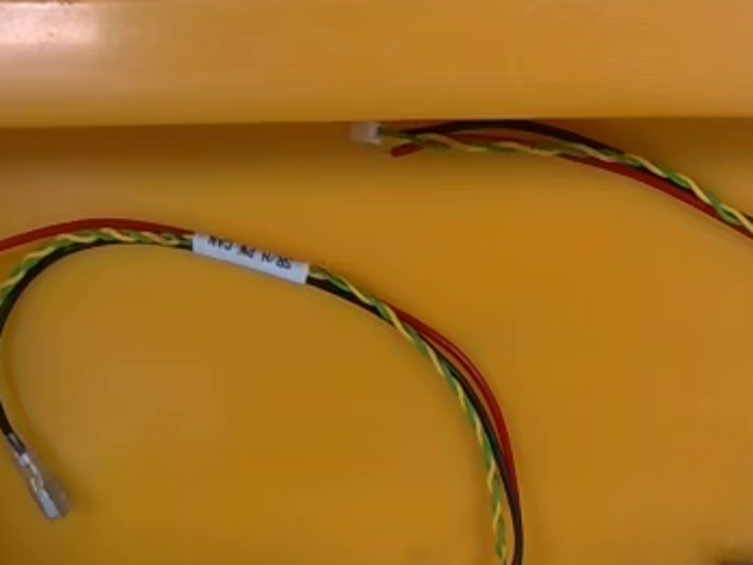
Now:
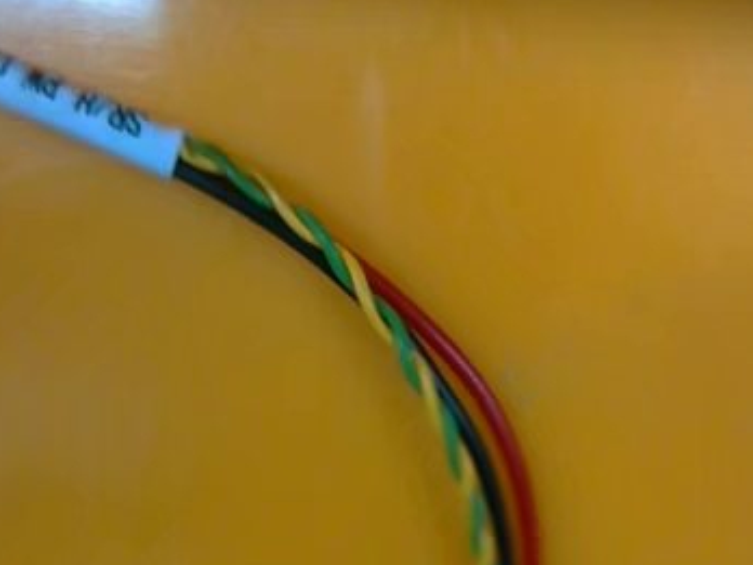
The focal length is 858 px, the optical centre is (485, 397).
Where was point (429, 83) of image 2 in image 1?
[409, 221]
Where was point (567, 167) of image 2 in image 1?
[477, 250]
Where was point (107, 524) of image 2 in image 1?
[282, 441]
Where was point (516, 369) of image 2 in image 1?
[466, 342]
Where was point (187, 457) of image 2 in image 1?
[317, 403]
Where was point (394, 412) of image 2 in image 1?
[413, 370]
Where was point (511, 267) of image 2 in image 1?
[458, 297]
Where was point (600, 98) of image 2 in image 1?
[487, 218]
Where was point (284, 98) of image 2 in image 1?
[344, 236]
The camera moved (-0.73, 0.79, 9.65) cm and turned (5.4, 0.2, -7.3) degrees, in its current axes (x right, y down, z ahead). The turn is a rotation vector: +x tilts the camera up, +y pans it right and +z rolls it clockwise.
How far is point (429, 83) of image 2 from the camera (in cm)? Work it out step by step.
Same point in image 1: (409, 221)
Lens distortion: small
With the camera's turn undone = (409, 221) rotated by (-5.4, -0.2, 7.3) degrees = (425, 295)
Parallax in y = 295 − 83 = 212 px
Pixels from centre = 295 − 397 = -102 px
Depth = (focal length × move down − pixels from centre × move ahead) / parallax = (858 × 0.79 − (-102) × 9.65) / 212 = (677.82 − (-984.3)) / 212 = 1662.12 / 212 = 7.8 cm
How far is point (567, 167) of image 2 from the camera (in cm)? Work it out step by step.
Same point in image 1: (477, 250)
Lens distortion: small
With the camera's turn undone = (477, 250) rotated by (-5.4, -0.2, 7.3) degrees = (488, 332)
Parallax in y = 332 − 167 = 165 px
Pixels from centre = 332 − 397 = -65 px
Depth = (focal length × move down − pixels from centre × move ahead) / parallax = (858 × 0.79 − (-65) × 9.65) / 165 = (677.82 − (-627.25)) / 165 = 1305.07 / 165 = 7.9 cm
